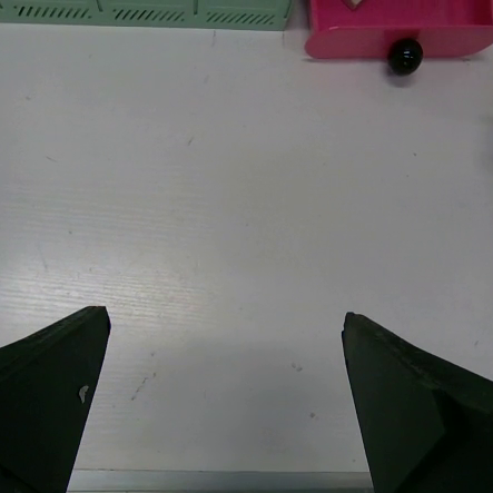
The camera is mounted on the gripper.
Verify: width of the round black knob at x=407, y=52 > 1 cm? Reply YES or NO.
Answer: YES
